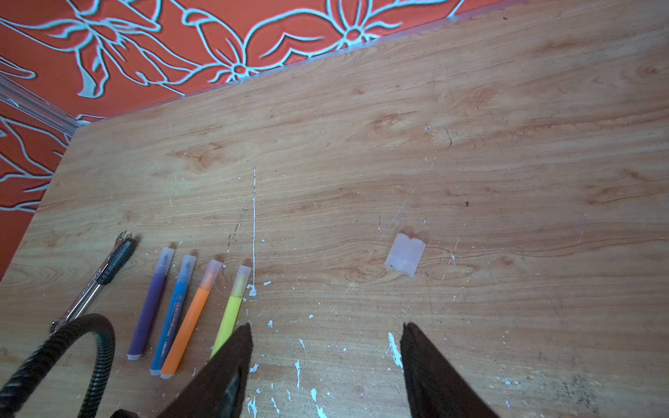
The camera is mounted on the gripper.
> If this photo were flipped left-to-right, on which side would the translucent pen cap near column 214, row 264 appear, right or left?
Right
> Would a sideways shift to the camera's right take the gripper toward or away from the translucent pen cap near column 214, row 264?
Away from
